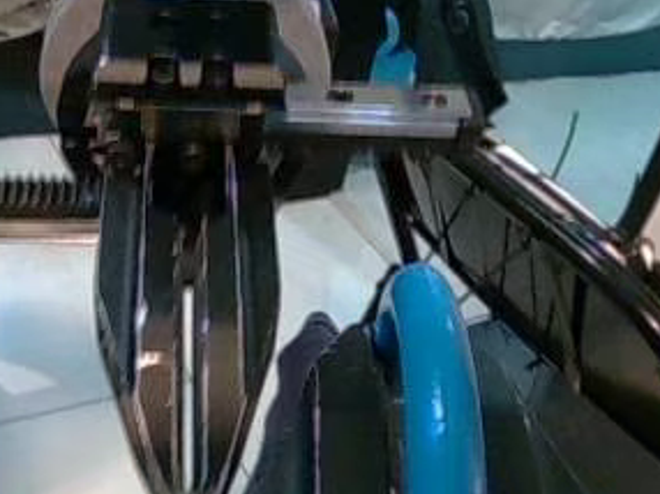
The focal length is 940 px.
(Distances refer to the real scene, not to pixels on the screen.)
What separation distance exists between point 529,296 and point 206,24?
617 mm

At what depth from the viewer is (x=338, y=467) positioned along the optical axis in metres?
0.08

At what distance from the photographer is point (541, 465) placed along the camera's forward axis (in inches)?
3.23

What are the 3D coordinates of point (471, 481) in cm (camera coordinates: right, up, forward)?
(1.1, -1.8, 7.0)

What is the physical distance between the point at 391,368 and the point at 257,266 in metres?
0.08

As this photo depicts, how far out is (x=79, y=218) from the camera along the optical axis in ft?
0.70

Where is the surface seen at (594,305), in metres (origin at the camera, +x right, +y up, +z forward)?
(0.204, -0.046, 0.711)

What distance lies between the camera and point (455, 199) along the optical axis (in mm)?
792

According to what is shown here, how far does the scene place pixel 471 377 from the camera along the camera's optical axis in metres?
0.08

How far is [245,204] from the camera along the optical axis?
17.1 cm

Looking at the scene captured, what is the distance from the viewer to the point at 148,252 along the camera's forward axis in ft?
0.53

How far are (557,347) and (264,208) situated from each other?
0.64 metres

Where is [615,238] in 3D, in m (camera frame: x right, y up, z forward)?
(0.218, 0.006, 0.701)

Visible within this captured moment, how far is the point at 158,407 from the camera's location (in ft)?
0.48

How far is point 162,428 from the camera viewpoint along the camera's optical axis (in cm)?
14.4
